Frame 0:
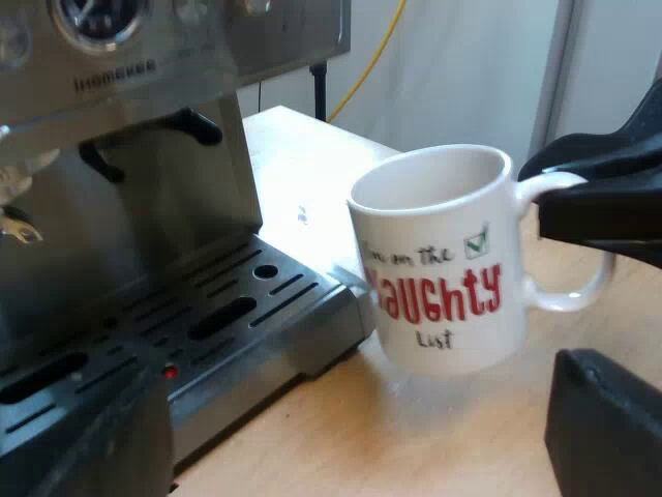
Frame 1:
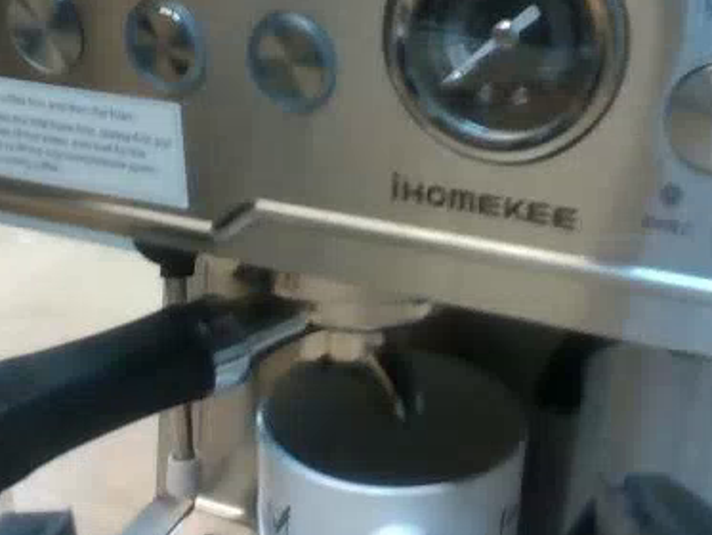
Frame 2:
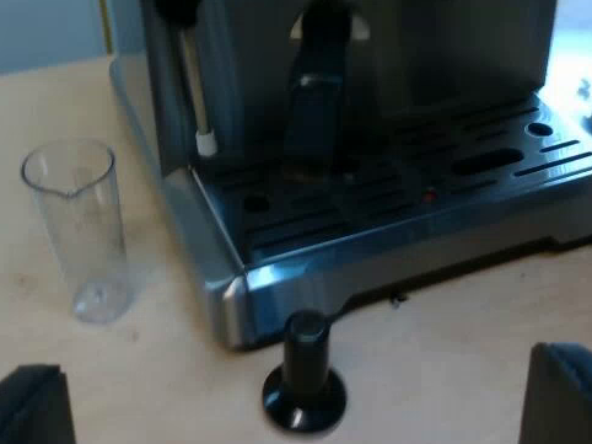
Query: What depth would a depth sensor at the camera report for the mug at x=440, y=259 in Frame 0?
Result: About 0.277 meters from the camera.
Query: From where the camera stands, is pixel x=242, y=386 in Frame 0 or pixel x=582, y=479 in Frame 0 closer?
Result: The closer one is pixel x=582, y=479 in Frame 0.
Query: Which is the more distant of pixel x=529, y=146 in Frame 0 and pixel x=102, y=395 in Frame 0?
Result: Pixel x=529, y=146 in Frame 0, I'd say.
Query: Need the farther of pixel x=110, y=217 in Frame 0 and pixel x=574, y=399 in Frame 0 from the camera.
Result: I think pixel x=110, y=217 in Frame 0.
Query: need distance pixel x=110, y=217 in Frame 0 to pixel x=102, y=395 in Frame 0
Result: Best guess: 0.344 meters.
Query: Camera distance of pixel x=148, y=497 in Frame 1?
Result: It's 0.539 meters away.
